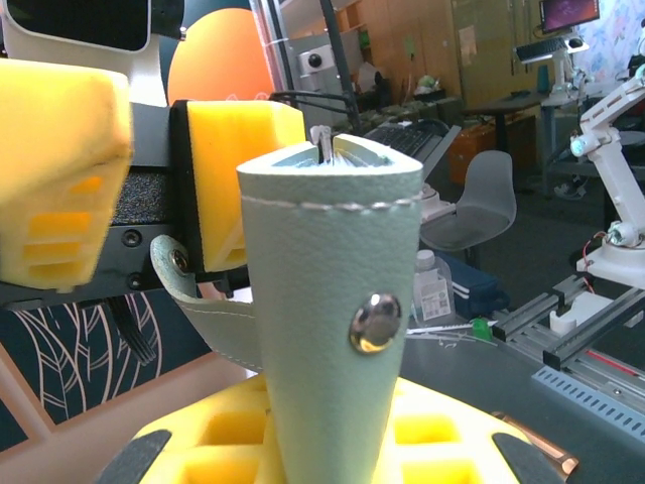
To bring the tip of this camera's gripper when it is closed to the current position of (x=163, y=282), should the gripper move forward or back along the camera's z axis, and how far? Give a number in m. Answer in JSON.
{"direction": "forward", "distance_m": 0.036}

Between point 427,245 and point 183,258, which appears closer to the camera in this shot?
point 183,258

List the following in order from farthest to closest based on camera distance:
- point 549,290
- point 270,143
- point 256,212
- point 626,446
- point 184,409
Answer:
1. point 549,290
2. point 626,446
3. point 270,143
4. point 184,409
5. point 256,212

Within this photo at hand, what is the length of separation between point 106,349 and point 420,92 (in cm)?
467.9

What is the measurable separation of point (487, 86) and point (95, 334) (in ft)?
14.407

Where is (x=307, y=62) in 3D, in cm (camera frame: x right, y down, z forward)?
(-2.2, -31.9, 69.5)

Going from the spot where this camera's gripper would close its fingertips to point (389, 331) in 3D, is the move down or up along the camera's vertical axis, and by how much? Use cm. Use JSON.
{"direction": "up", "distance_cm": 2.4}

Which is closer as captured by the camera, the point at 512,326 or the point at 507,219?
the point at 512,326

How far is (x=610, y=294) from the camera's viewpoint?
0.843 meters

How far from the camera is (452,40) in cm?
420.8

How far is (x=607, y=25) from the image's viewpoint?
2.984 metres

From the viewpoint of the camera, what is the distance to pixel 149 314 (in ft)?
2.333

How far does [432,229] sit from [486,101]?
3.379 m

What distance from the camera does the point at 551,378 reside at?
0.664 m

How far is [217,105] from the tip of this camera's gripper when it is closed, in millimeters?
84

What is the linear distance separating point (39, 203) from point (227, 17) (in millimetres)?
701

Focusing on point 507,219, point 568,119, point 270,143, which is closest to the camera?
point 270,143

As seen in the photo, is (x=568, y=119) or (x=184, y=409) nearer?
(x=184, y=409)

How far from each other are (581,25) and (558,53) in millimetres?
384

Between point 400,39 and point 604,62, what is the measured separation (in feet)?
7.295

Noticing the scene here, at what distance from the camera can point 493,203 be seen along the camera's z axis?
1615mm

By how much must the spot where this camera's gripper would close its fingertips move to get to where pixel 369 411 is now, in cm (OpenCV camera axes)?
(0.5, -1.4, -4.5)

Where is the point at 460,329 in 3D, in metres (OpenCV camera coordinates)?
(0.291, 0.177, 0.829)

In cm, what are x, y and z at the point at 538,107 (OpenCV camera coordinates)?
(190.7, -119.7, 345.5)

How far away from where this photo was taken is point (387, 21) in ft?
15.227

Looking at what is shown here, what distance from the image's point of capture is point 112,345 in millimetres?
697

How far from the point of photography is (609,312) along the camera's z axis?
747 mm
